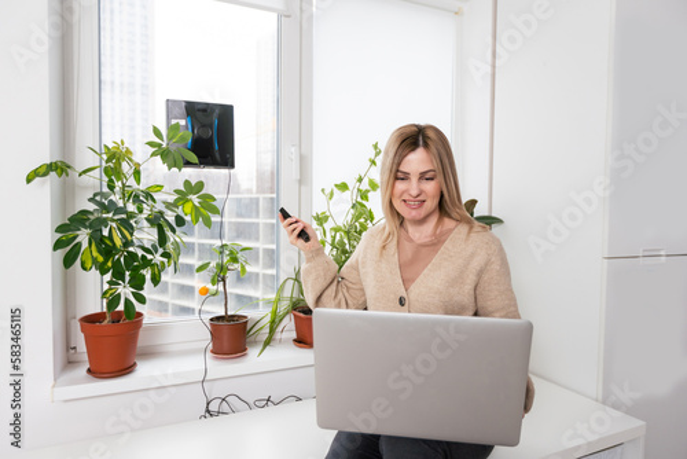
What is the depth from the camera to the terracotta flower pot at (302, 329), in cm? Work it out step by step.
Edges: (301, 306), (303, 347)
Actual span across the line of sight ≈ 16.6 cm
Span in the image = sqrt((303 - 301)^2 + (347 - 306)^2) = 41 px
Focal length ≈ 440 px
Distance from the camera = focal length * actual span / span in the image = 440 * 16.6 / 41 = 178.1 cm
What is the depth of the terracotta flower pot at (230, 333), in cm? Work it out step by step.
Edges: (229, 314), (229, 358)
Actual span across the line of sight ≈ 16.0 cm
Span in the image = 358 - 314 = 44 px
Distance from the camera = focal length * actual span / span in the image = 440 * 16.0 / 44 = 160.0 cm
